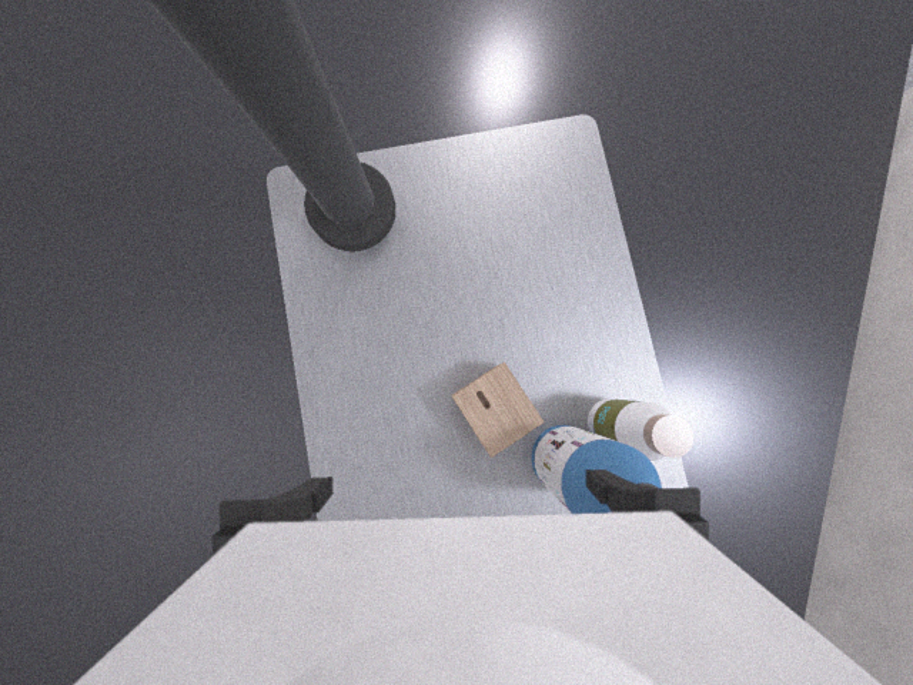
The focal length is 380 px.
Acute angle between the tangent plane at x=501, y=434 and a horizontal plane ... 0°
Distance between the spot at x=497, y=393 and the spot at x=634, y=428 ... 11 cm
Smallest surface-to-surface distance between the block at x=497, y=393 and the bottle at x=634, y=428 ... 6 cm
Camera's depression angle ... 84°
